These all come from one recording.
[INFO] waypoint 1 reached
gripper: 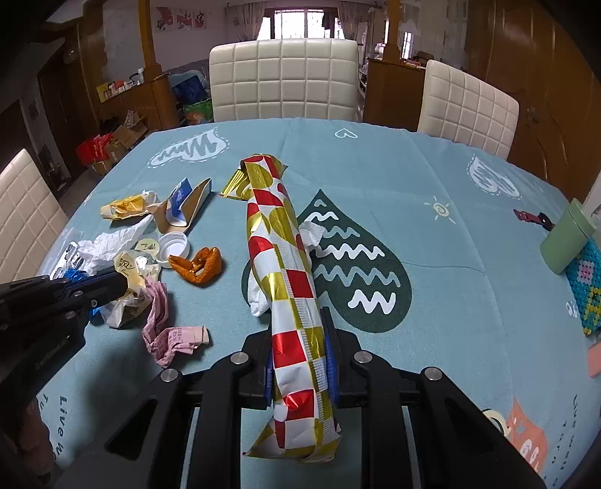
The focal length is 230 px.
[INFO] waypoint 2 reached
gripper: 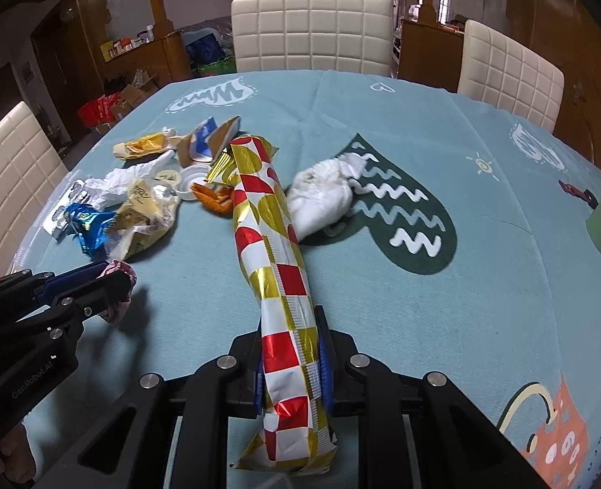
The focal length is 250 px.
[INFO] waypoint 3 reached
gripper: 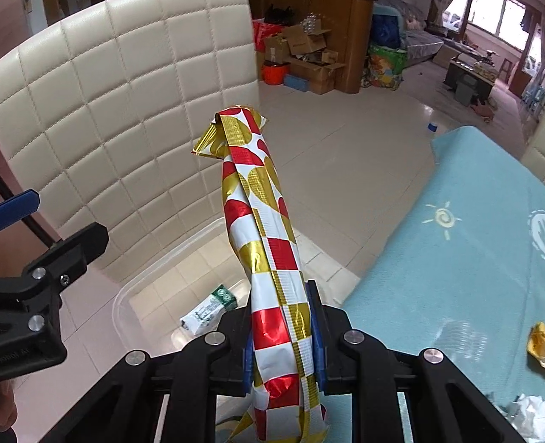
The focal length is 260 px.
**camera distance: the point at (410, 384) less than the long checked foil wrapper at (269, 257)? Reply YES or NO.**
YES

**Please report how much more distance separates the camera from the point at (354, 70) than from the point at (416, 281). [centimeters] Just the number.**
161.3

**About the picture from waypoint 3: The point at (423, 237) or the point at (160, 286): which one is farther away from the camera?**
point at (160, 286)

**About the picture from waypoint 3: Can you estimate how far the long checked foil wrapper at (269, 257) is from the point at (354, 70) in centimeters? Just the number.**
220.8

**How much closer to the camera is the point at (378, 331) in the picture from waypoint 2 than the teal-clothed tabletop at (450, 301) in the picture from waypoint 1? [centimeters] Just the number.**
4.0

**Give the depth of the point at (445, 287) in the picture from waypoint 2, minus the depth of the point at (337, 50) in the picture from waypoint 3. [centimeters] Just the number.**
-154.9

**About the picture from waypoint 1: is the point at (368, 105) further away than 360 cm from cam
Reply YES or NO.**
NO

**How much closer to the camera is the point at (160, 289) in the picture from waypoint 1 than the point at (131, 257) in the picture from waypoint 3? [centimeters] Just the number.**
25.7

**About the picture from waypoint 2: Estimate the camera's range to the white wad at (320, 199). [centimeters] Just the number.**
17.0

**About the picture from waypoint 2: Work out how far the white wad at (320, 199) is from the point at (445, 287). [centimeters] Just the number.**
10.6

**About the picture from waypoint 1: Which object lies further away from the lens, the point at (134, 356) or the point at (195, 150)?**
point at (195, 150)

